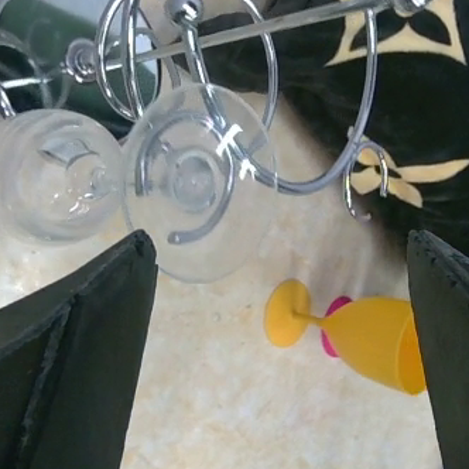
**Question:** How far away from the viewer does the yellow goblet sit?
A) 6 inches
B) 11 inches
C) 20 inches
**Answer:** C) 20 inches

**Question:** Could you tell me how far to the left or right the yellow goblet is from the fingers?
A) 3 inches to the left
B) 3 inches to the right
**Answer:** B) 3 inches to the right

